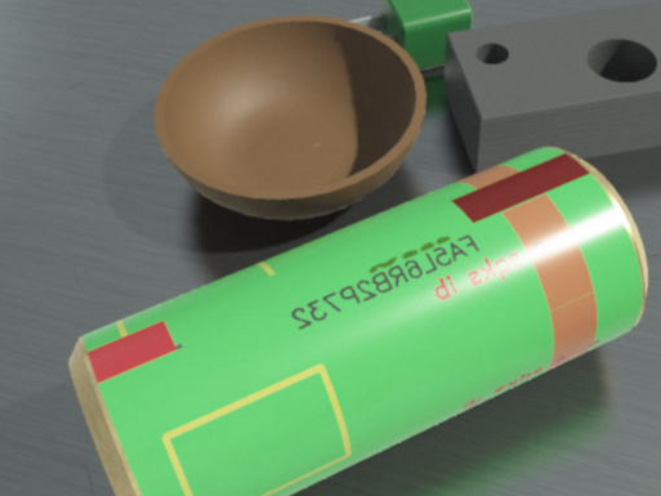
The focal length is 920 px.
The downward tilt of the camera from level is 51°.
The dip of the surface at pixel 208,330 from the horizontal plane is 3°.
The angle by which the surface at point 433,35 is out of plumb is 0°.
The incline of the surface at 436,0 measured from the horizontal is 0°.
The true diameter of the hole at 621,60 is 22 mm.
